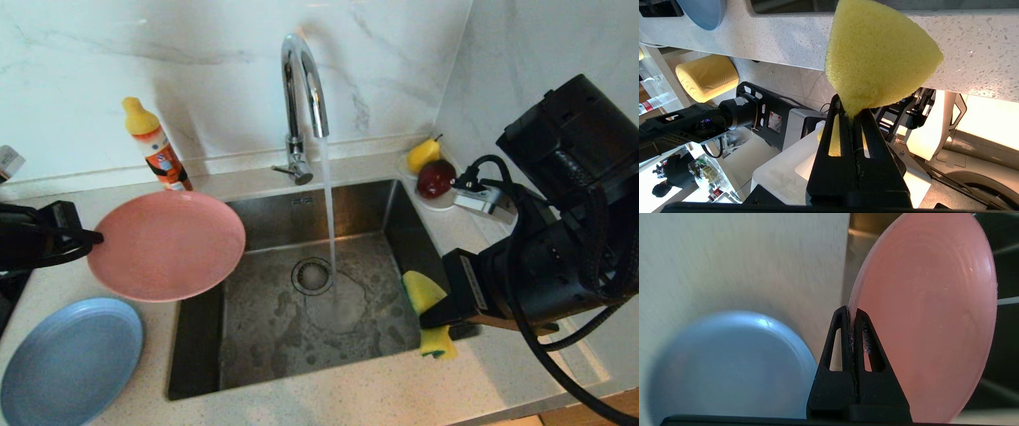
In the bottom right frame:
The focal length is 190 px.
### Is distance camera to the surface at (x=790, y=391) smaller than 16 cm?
No.

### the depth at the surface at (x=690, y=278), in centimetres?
23

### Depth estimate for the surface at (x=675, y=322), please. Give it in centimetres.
23

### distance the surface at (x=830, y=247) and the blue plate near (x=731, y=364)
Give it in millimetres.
214

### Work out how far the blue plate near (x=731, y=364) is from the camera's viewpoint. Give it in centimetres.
26

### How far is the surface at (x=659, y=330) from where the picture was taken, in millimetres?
227

